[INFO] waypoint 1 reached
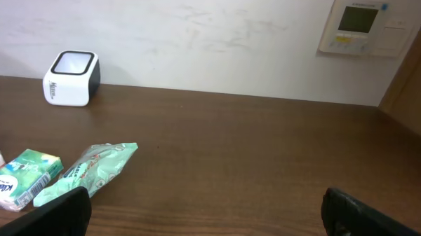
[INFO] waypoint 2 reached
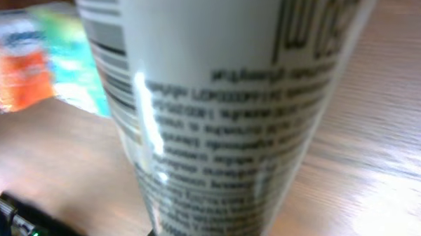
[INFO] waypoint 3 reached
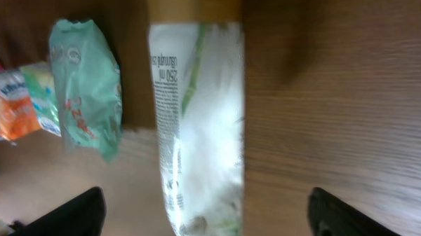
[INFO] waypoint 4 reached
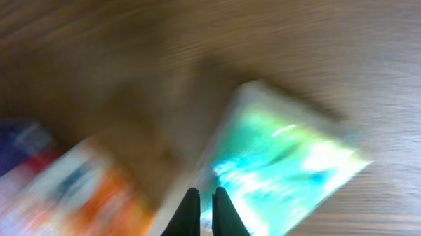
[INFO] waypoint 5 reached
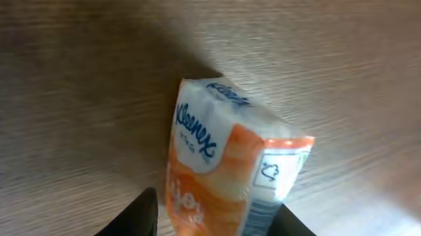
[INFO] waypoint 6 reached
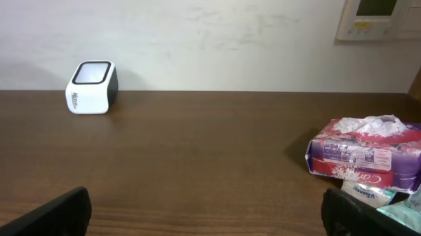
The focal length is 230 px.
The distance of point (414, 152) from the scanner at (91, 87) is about 54.3 centimeters.
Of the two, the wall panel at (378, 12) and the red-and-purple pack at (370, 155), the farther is the wall panel.
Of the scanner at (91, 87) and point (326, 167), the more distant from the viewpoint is the scanner at (91, 87).
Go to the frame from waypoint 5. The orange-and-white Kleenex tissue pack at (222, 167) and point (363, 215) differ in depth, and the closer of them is the orange-and-white Kleenex tissue pack at (222, 167).
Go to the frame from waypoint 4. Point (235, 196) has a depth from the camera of 10.4 centimeters.
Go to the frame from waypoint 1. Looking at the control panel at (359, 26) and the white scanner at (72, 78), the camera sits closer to the white scanner.
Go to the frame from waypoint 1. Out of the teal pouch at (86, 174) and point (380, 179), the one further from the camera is point (380, 179).
